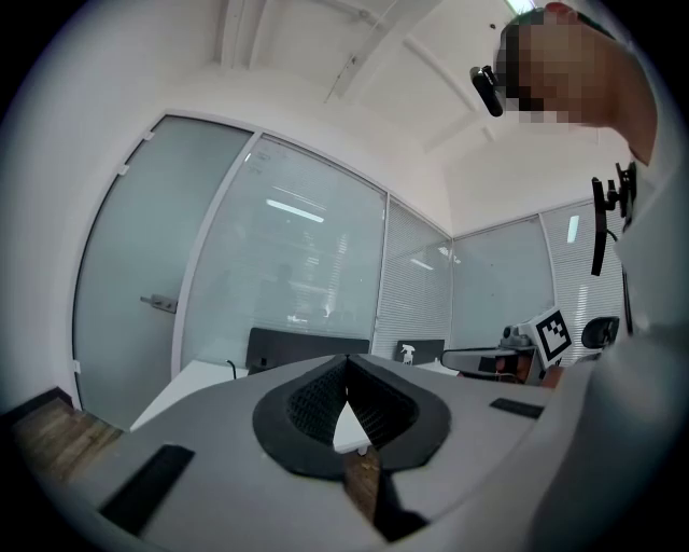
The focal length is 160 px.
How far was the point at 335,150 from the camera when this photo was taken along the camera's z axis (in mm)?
1281

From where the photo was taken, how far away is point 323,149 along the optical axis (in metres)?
1.220

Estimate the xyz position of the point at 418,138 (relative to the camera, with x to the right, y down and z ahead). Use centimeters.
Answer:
(118.9, -227.1, 209.0)

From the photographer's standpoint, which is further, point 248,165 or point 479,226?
point 479,226

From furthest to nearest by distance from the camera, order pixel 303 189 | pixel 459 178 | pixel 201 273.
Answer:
pixel 459 178, pixel 303 189, pixel 201 273

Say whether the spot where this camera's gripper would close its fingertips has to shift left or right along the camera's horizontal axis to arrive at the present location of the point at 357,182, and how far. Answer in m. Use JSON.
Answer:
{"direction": "right", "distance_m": 0.096}

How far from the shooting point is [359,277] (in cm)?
121.4

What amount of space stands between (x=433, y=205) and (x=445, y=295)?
121.0 cm

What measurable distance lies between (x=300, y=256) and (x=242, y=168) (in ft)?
2.451

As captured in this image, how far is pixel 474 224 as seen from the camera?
185.1cm

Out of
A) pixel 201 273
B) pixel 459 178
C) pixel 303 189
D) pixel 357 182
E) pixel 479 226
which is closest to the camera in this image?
pixel 201 273

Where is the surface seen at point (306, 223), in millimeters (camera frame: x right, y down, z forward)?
(-275, -354, 1065)

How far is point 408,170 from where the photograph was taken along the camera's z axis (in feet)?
5.871

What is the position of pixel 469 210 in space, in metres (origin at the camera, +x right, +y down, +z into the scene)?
(1.787, -0.936, 1.929)

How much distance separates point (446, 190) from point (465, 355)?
117.62 inches

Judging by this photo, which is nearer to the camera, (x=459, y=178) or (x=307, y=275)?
(x=307, y=275)

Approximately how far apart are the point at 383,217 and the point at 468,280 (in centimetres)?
139.2

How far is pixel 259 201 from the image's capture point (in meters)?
0.927

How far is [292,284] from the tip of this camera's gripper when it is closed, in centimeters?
92.7

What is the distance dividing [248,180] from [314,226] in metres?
0.563

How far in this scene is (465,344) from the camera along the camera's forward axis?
5.234 ft

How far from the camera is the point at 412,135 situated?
2063mm

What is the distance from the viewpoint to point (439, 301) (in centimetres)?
172.7

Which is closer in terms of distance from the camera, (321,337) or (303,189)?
(321,337)

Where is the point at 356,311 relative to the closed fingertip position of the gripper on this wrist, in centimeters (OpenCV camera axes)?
(6.8, 20.8, 105.8)

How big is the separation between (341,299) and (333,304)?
0.075 metres

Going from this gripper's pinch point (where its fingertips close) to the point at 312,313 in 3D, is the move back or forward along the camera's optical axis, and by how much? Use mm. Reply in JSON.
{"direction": "forward", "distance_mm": 898}
